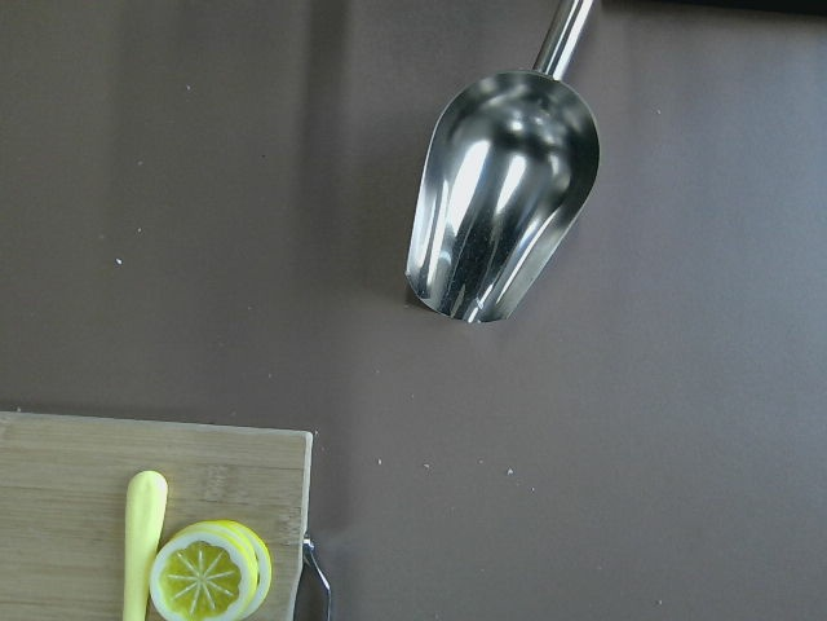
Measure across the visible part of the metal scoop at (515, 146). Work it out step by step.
Actual span ≈ 16.3 cm
Opposite edges: (472, 322), (540, 48)
Apparent span = √((540 - 472)² + (322 - 48)²) = 282 px
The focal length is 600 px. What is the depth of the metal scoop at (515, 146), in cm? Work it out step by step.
Depth = focal length × actual span / apparent span = 600 × 16.3 / 282 = 34.7 cm
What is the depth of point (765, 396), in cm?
37.5
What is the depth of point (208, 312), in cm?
37.6
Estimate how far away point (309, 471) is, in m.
0.36
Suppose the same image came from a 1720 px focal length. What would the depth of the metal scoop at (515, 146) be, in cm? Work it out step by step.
Depth = focal length × actual span / apparent span = 1720 × 16.3 / 282 = 99.4 cm
